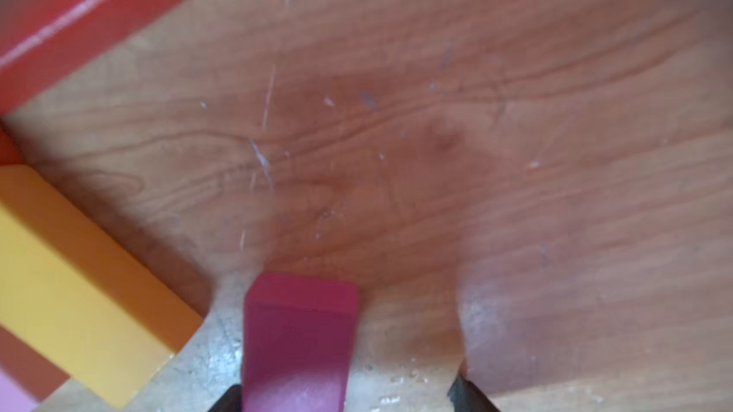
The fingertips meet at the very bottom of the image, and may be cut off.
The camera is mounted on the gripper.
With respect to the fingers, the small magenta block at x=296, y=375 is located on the left.
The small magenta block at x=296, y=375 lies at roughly 80 mm from the camera.
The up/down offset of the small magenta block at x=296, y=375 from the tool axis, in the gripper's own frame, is 20 mm up.
